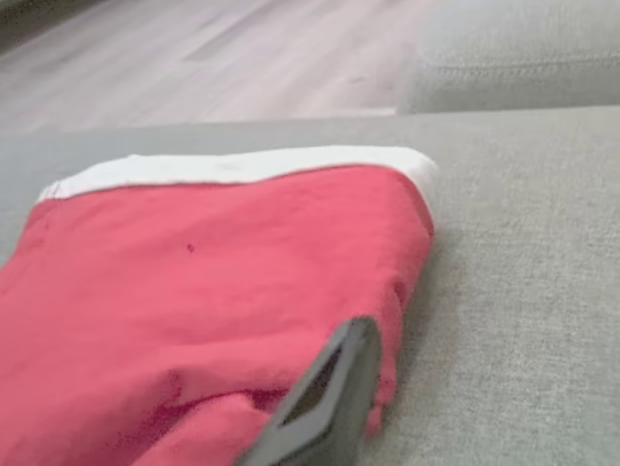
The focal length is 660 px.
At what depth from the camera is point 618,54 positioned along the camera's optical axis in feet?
1.54

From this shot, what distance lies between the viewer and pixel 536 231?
233mm

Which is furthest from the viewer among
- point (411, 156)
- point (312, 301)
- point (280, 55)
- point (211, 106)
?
point (280, 55)

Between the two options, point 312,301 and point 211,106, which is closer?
point 312,301

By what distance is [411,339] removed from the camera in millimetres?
207

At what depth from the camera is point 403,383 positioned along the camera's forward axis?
0.631 feet

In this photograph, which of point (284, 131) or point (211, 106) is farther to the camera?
point (211, 106)

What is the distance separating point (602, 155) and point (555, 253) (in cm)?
8.2

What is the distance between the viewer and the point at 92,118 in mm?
1689

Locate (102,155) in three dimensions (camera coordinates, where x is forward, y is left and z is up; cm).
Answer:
(44.0, 11.7, 4.5)

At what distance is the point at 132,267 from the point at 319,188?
62 millimetres

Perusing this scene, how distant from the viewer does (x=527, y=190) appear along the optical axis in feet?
0.86

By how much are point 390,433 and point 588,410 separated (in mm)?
55

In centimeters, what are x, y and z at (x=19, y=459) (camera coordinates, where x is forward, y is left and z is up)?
(17.5, 6.7, -5.4)

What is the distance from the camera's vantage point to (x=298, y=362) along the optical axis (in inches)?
6.71

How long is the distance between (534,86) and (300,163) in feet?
1.08

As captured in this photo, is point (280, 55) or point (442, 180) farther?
point (280, 55)

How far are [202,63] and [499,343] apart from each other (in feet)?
5.67

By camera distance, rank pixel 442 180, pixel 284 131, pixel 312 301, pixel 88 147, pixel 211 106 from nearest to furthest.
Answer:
1. pixel 312 301
2. pixel 442 180
3. pixel 284 131
4. pixel 88 147
5. pixel 211 106

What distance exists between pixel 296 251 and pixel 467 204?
90mm

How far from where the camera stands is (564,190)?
0.25m

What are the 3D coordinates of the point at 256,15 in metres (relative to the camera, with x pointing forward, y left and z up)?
(2.086, 0.141, 0.634)

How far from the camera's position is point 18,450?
17.7 centimetres
